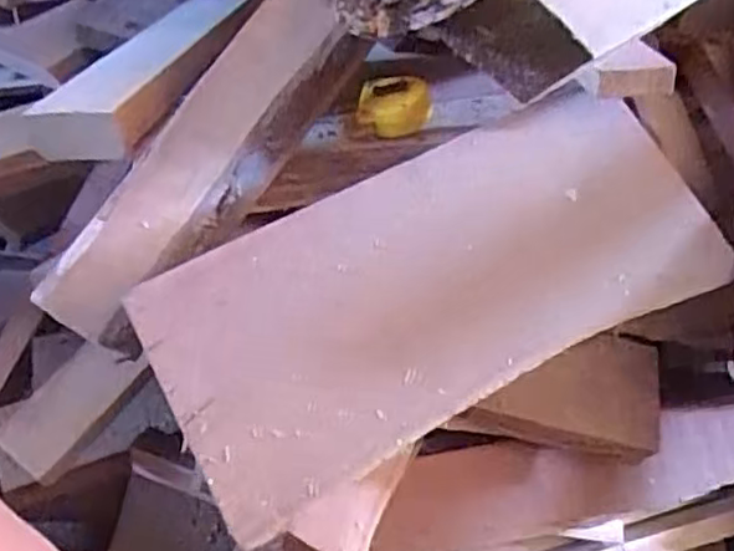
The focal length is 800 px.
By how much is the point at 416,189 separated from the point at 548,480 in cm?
33.1

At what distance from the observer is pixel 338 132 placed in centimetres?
85.5

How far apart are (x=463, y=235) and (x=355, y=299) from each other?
110mm

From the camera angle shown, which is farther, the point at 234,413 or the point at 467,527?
the point at 467,527

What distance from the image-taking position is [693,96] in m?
1.047

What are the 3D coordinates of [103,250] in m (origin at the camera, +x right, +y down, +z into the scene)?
(-0.233, -0.022, 0.709)

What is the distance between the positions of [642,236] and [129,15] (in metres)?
0.826

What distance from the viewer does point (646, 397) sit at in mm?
758

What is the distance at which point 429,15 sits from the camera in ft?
1.706

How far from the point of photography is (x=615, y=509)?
82.2 centimetres

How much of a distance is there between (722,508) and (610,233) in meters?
0.383

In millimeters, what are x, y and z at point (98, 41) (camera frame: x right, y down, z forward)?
(-378, -329, 1118)

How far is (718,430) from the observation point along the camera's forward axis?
2.865 feet

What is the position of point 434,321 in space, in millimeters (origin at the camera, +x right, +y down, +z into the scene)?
(55, 38, 668)

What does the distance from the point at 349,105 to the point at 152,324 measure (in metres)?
0.382

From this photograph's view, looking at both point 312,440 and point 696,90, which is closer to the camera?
point 312,440

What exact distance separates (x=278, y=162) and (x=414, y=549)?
1.286 feet

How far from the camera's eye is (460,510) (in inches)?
30.83

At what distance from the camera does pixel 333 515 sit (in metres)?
0.617

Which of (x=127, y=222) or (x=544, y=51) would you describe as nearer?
(x=544, y=51)

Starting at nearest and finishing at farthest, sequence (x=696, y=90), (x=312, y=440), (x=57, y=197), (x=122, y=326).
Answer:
(x=312, y=440)
(x=122, y=326)
(x=696, y=90)
(x=57, y=197)

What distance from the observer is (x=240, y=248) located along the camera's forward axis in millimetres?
661

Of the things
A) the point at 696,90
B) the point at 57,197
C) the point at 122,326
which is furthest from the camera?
the point at 57,197
